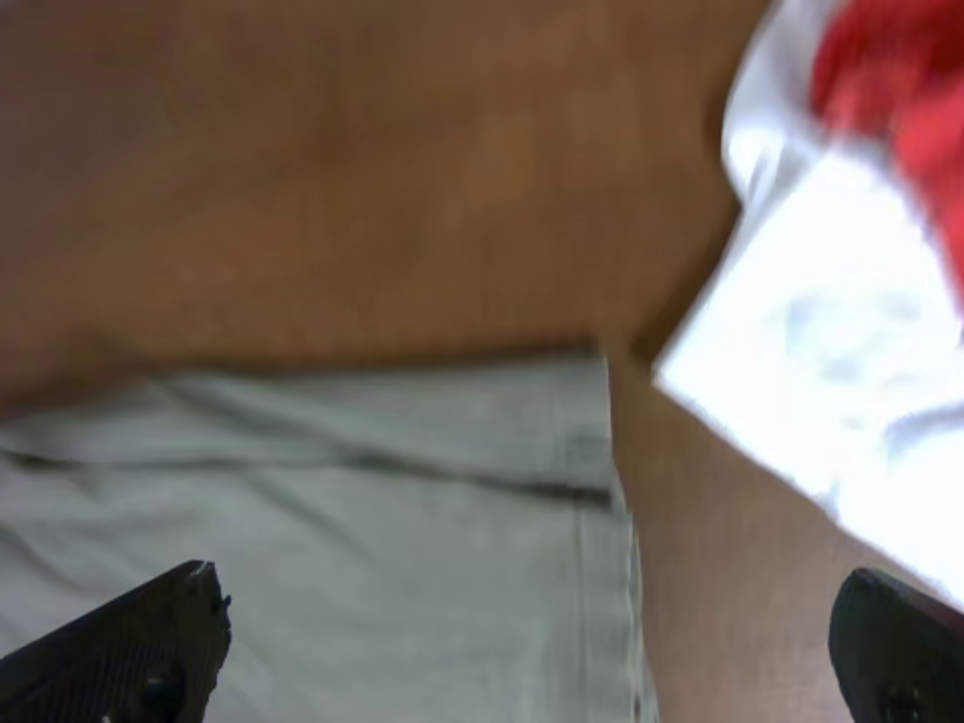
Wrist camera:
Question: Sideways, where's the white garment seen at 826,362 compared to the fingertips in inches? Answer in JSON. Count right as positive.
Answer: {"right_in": 4.0}

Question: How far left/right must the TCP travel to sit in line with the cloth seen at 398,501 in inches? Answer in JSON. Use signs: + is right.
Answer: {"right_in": -2.0}

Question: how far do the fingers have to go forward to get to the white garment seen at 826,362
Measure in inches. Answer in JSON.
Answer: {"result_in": 5.1}

